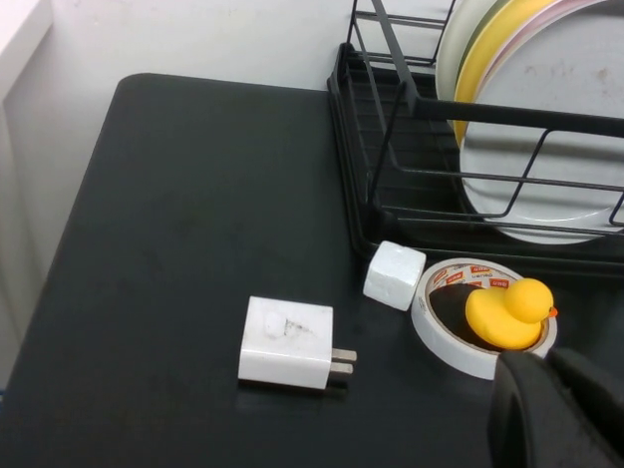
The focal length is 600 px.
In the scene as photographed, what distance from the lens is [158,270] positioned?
42.9cm

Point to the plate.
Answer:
(559, 134)

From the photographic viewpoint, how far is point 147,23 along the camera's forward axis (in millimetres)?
674

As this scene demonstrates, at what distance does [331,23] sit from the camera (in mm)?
687

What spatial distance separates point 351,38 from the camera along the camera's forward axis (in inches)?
27.63

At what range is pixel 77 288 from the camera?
405mm

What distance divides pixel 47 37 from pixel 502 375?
0.705m

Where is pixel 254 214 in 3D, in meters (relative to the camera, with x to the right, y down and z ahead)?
(-0.048, -0.017, 0.498)

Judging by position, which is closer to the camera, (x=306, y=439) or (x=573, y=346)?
(x=306, y=439)

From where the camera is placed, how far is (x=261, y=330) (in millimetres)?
355

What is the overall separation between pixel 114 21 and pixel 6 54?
150mm

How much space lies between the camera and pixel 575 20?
1.407ft

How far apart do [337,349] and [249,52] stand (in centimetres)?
44.5

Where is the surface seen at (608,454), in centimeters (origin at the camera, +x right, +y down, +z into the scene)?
(3.2, 2.4, 6.6)

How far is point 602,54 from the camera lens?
44.5 cm

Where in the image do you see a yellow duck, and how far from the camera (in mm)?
(509, 313), 398 mm

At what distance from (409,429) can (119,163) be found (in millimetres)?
338

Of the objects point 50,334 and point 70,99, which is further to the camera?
point 70,99

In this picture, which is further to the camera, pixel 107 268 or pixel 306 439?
pixel 107 268
